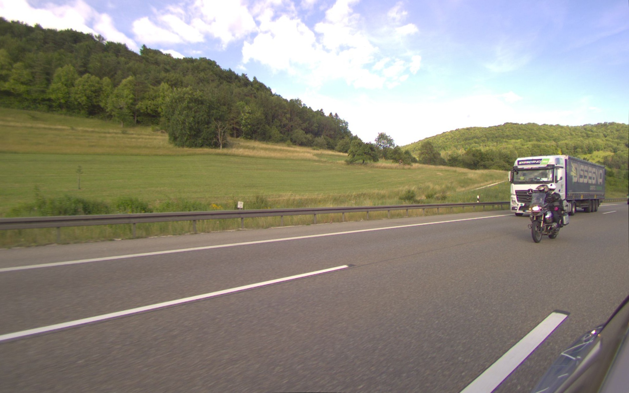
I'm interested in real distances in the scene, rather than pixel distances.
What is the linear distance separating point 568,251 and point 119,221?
1285cm

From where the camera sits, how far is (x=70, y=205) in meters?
13.4

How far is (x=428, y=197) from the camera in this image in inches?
1247

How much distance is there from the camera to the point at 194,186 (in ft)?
132

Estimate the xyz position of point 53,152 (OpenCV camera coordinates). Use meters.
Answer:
(-47.94, -7.22, 60.75)

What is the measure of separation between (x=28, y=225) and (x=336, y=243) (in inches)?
338

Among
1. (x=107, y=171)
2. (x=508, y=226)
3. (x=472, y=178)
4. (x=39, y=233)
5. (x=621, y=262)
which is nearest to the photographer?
(x=621, y=262)

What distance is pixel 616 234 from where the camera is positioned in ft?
37.6

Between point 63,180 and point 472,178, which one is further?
point 472,178

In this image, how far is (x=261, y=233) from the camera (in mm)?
11768

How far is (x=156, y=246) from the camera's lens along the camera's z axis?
351 inches

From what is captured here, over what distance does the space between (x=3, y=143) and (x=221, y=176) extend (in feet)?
158

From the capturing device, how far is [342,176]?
66.2 metres

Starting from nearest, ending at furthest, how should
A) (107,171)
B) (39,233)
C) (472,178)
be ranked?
(39,233) < (107,171) < (472,178)

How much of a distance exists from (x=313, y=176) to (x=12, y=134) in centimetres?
6824

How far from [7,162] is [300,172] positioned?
47.3 metres

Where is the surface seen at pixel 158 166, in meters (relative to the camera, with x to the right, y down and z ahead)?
(-26.40, -4.39, 56.37)

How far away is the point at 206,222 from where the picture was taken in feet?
48.9

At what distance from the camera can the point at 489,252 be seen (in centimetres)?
810

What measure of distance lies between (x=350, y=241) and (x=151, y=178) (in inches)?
1612

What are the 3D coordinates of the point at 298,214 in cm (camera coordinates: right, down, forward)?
(-54, 95, 1504)

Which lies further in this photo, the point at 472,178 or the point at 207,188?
the point at 472,178

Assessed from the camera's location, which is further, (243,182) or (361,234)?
(243,182)
